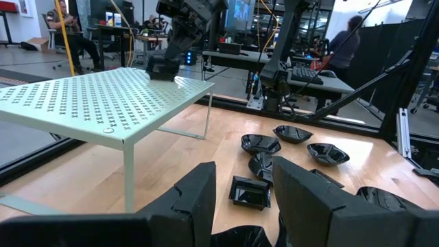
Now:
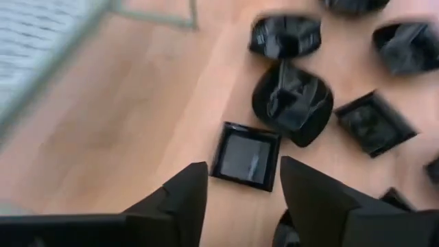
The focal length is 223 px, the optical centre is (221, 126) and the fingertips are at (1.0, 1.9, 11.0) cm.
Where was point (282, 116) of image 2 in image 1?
[265, 175]
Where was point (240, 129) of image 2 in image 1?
[243, 181]
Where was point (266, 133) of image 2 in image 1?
[259, 183]
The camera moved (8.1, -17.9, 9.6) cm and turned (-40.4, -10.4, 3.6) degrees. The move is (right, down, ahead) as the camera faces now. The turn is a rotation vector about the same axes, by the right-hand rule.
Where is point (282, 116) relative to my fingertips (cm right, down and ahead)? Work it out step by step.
Match in image 1: (265, 175)
Lens distortion: small
Corrected for the turn = (265, 175) rotated by (40.4, 10.4, -3.6) degrees = (317, 0)
Parallax in y = 0 - 116 = -116 px
Pixels from centre = 0 - 126 = -126 px
Depth = (focal length * move down - pixels from centre * move ahead) / parallax = (223 * (-17.9) - (-126) * 9.6) / (-116) = (-3991.7 - (-1209.6)) / (-116) = -2782.1 / (-116) = 24.0 cm
Right of the camera ≈ 6.7 cm
Down from the camera ≈ -1.0 cm
Offset = (right, down, depth) - fingertips = (6.7, -1.0, 24.0) - (1.0, 1.9, 11.0) = (5.7, -2.9, 13.0) cm
Between the fingers? no
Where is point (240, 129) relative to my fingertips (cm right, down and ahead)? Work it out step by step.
Match in image 1: (243, 181)
Lens distortion: small
Corrected for the turn = (243, 181) rotated by (40.4, 10.4, -3.6) degrees = (289, 10)
Parallax in y = 10 - 129 = -119 px
Pixels from centre = 10 - 126 = -116 px
Depth = (focal length * move down - pixels from centre * move ahead) / parallax = (223 * (-17.9) - (-116) * 9.6) / (-119) = (-3991.7 - (-1113.6)) / (-119) = -2878.1 / (-119) = 24.2 cm
Right of the camera = (x - centre x) * depth / focal length = (240 - 221) * 24.2 / 223 = 2.1 cm
Down from the camera = (y - centre y) * depth / focal length = (129 - 126) * 24.2 / 223 = 0.3 cm
Offset = (right, down, depth) - fingertips = (2.1, 0.3, 24.2) - (1.0, 1.9, 11.0) = (1.1, -1.6, 13.2) cm
Between the fingers? no
